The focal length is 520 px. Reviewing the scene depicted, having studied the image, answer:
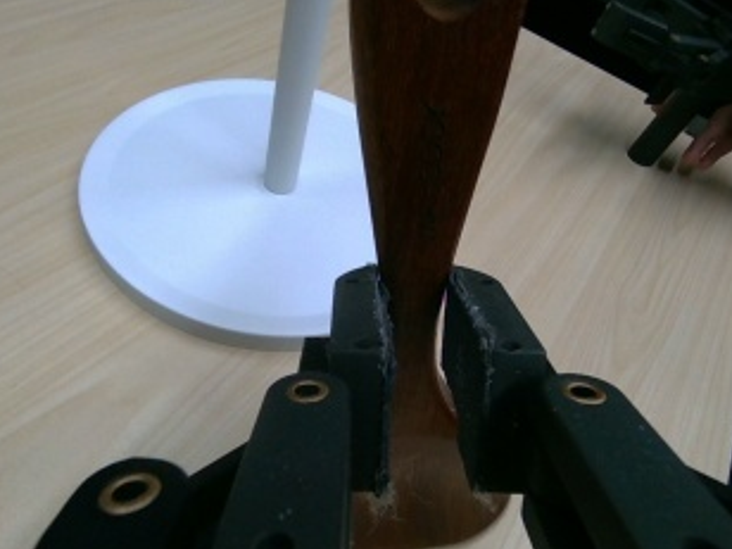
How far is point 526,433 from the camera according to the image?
78mm

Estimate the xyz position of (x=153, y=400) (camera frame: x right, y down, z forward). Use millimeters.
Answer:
(-91, 54, 219)

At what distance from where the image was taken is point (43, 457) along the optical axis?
0.645ft

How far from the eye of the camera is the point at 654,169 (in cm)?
42.8

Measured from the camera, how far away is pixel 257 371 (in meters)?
0.238

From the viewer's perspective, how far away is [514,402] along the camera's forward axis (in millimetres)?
78

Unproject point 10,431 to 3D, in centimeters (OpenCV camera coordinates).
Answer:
(-13.8, 6.1, 19.9)

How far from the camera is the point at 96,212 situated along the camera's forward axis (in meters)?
0.258

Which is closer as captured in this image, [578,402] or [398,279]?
[578,402]

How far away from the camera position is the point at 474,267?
311 millimetres

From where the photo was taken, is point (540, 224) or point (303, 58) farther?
point (540, 224)

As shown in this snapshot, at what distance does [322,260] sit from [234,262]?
0.149ft

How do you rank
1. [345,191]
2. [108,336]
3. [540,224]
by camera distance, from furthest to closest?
[540,224], [345,191], [108,336]

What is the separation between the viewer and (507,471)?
0.080 meters

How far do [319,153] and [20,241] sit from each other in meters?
0.169

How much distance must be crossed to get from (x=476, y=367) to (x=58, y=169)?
285 mm

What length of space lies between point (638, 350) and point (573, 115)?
0.240 metres

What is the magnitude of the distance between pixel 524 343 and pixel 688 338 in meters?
0.296

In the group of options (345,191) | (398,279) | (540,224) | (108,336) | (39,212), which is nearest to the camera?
(398,279)

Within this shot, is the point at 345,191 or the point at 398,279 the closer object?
the point at 398,279

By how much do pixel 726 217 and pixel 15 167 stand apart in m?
0.497

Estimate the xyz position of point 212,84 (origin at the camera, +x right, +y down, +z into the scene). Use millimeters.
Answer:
(-101, -126, 341)

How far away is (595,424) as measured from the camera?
0.211 ft
